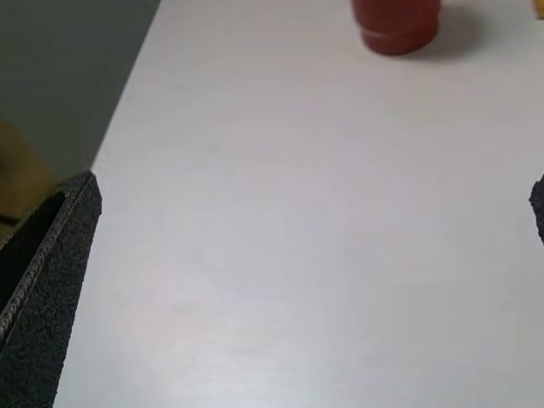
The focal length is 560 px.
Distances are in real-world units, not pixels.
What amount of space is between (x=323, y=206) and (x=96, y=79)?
63.2 cm

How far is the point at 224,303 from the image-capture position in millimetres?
381

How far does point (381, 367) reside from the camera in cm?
32.6

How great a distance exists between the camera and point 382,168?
16.41 inches

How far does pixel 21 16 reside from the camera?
32.22 inches

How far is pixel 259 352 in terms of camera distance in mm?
352

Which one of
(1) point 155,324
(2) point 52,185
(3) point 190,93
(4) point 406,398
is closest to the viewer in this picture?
(4) point 406,398

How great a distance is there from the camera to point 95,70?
892mm

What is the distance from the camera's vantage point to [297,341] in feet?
1.147

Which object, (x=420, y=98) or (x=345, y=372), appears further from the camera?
(x=420, y=98)

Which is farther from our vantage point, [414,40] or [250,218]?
[414,40]

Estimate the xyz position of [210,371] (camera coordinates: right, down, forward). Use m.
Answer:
(-0.039, 0.106, 0.353)

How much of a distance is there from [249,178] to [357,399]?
0.196 metres

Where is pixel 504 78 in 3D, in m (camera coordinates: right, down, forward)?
(0.184, -0.100, 0.442)

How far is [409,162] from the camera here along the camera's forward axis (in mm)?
414

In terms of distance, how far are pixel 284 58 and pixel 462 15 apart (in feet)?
0.539

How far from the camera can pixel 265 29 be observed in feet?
1.854

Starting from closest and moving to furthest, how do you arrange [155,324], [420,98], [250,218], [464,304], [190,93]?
[464,304] → [155,324] → [250,218] → [420,98] → [190,93]

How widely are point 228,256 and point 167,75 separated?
0.240m

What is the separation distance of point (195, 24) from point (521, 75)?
0.339m

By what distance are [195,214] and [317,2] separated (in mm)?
277

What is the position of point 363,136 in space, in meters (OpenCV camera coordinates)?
(0.072, -0.054, 0.442)
